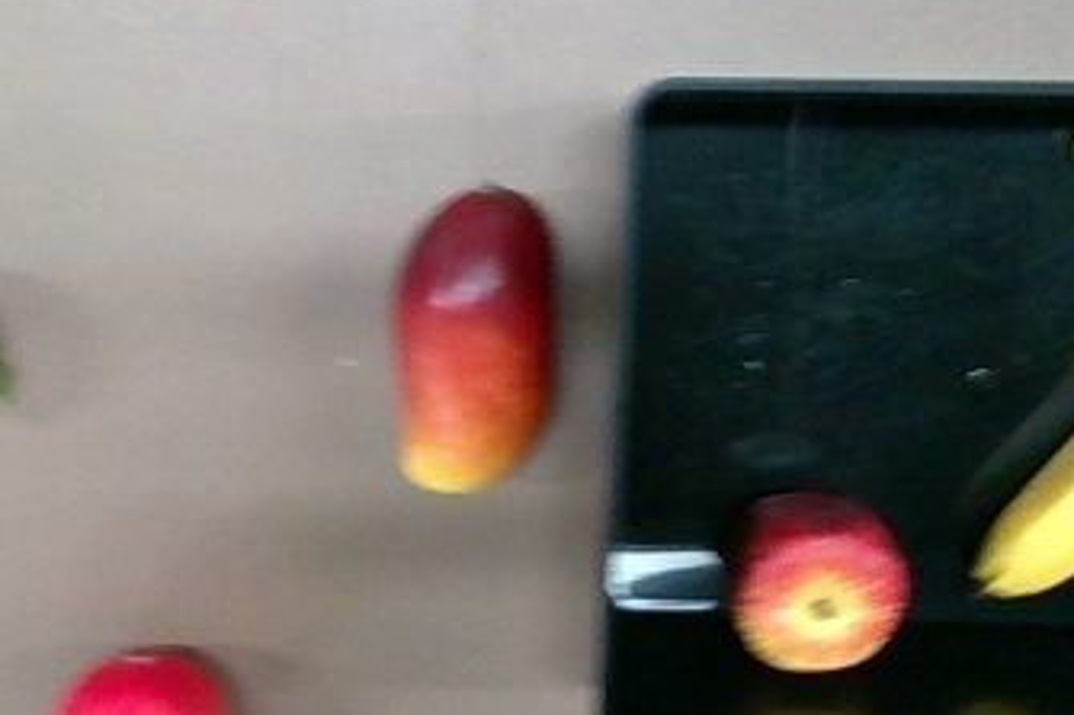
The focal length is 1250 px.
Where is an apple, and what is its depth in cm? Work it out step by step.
Position in the image: (819, 581)
Edge pixels: (732, 581), (908, 581)
Size in pixels = 908 - 732 = 176 px
True size ≈ 6.8 cm
Depth = focal length * true size / size in pixels = 1250 * 6.8 / 176 = 48.3 cm
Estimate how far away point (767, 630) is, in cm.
48.4
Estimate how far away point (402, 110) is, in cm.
48.4
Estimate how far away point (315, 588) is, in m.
0.561
